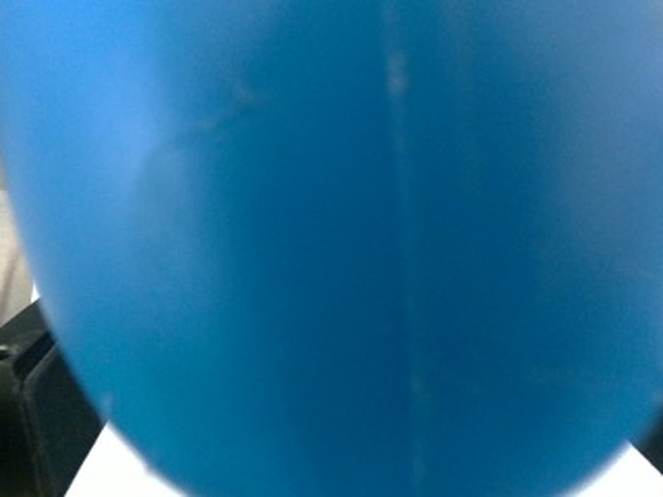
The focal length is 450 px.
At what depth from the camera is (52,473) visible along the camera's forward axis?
6.3cm

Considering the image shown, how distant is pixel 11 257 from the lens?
352mm

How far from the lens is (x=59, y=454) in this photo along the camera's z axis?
0.064m

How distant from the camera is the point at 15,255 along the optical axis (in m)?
0.353
